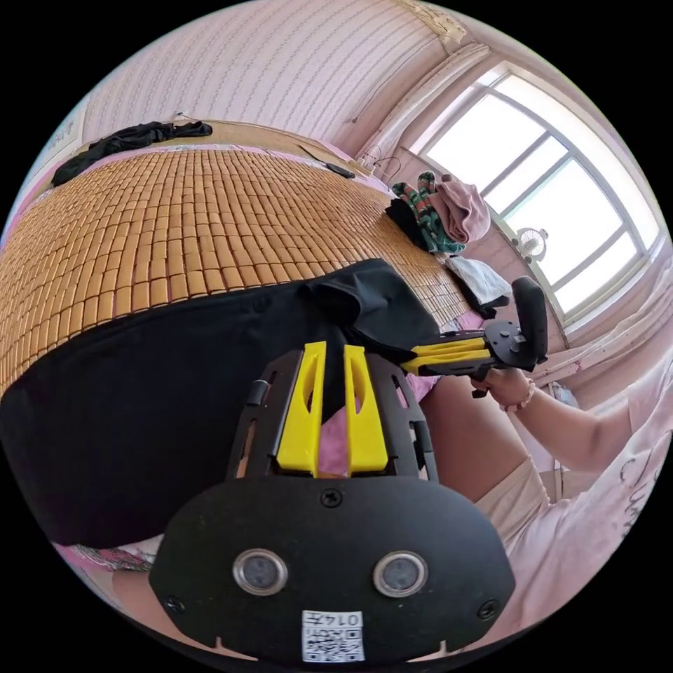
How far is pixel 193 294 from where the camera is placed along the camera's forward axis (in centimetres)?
21.1

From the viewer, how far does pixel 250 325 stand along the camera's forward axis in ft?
0.741

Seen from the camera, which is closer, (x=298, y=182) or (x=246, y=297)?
(x=246, y=297)

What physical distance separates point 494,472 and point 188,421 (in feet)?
1.472

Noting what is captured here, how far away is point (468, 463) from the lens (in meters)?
0.281

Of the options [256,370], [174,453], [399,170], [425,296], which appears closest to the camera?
[174,453]

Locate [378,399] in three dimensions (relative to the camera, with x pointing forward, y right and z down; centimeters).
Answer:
(8.4, 1.8, 2.5)

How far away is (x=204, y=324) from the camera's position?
0.194 meters

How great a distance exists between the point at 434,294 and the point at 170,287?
0.661 meters

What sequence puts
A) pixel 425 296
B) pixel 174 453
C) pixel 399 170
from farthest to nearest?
pixel 399 170 → pixel 425 296 → pixel 174 453

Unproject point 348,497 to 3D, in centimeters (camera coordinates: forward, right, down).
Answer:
(4.6, 0.3, 4.3)

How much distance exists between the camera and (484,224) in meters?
0.675

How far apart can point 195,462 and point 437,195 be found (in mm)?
1007

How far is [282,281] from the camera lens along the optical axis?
0.297m

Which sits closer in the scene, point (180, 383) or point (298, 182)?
point (180, 383)

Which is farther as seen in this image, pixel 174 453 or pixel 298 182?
pixel 298 182

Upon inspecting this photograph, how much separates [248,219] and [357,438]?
0.442 meters

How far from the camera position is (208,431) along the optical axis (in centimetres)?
15.6

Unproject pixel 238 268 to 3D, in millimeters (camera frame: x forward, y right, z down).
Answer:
(268, -152, -116)

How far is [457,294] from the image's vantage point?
72.3cm

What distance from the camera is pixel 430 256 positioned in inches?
30.64

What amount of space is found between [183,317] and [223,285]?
0.078 m
